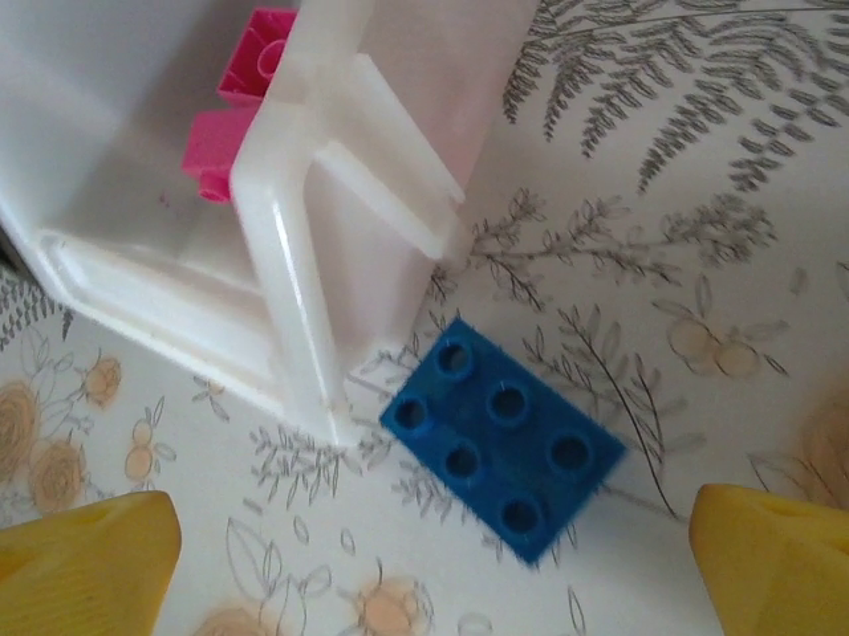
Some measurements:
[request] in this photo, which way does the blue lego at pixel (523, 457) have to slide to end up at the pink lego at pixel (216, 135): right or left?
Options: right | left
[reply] left
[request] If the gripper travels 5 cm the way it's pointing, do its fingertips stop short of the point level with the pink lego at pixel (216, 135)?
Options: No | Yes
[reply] Yes
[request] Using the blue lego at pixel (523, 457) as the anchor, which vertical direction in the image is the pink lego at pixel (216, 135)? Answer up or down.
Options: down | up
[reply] up
